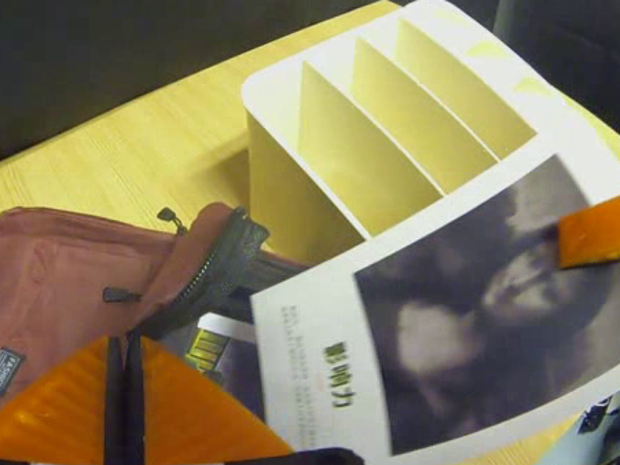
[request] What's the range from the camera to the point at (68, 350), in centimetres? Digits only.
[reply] 31.4
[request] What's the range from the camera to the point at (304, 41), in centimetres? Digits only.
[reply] 72.4
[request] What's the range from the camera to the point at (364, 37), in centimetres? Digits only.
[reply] 43.8
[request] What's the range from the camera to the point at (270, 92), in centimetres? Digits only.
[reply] 38.8
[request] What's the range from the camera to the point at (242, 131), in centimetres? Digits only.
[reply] 59.3
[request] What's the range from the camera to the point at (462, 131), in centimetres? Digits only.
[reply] 40.7
